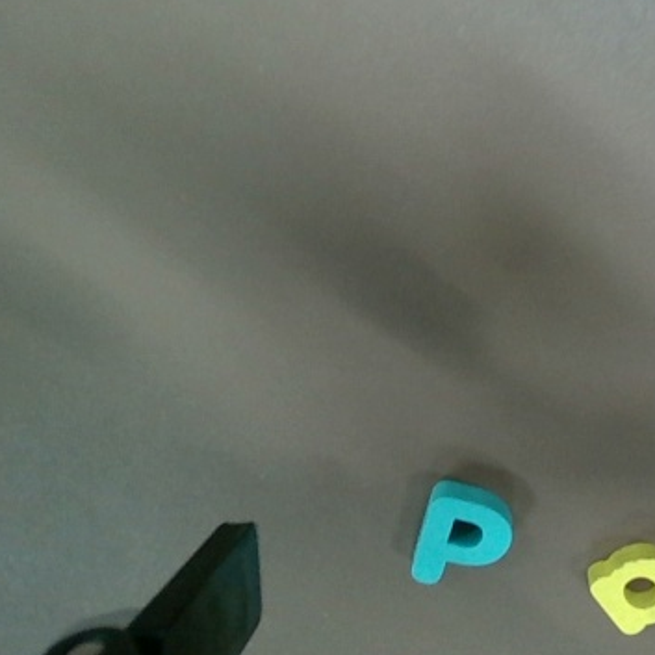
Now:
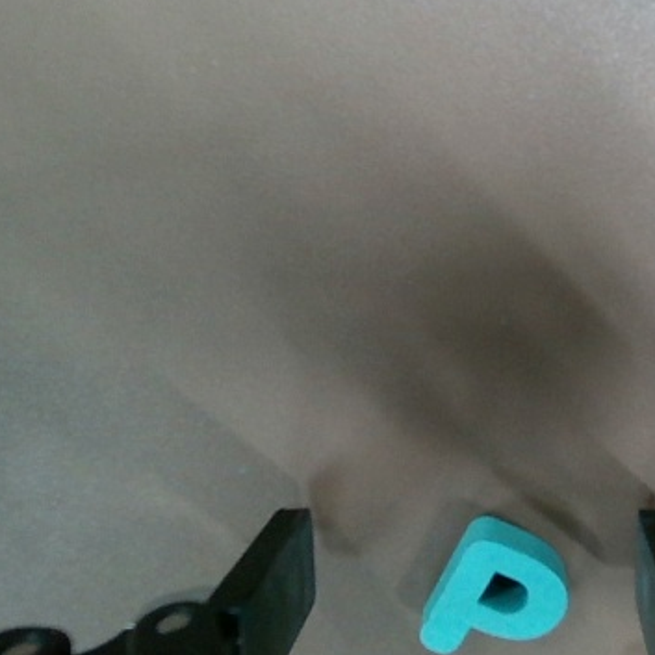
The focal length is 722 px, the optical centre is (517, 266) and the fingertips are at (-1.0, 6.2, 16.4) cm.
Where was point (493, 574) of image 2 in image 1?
[454, 520]
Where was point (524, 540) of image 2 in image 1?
[474, 493]
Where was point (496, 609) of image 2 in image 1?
[461, 545]
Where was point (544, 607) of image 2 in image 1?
[496, 539]
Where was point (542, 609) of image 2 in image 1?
[495, 541]
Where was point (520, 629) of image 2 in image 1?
[481, 558]
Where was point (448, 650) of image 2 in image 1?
[433, 580]
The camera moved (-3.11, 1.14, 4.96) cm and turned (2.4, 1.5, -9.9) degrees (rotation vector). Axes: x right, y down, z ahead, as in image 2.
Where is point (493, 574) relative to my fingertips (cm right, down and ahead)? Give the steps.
In image 1: (454, 520)
Lens distortion: small
Without the rotation = (454, 520) rotated by (-2.4, -1.5, 9.9) degrees = (388, 539)
Shift in x = 388 − 493 = -105 px
Pixels from centre = 388 − 517 = -129 px
Depth = (focal length × move right − pixels from centre × move ahead) ÷ shift = (722 × (-3.11) − (-129) × 4.96) ÷ (-105) = (-2245.42 − (-639.84)) ÷ (-105) = -1605.58 ÷ (-105) = 15.3 cm
Right of the camera = (x − centre x) × depth ÷ focal length = (493 − 517) × 15.3 ÷ 722 = -0.5 cm
Down from the camera = (y − centre y) × depth ÷ focal length = (574 − 266) × 15.3 ÷ 722 = 6.5 cm
From the fingertips = (right, down, depth) − fingertips = (-0.5, 6.5, 15.3) − (-1.0, 6.2, 16.4) = (0.5, 0.3, -1.1) cm
Is that point where the fingertips would close? yes
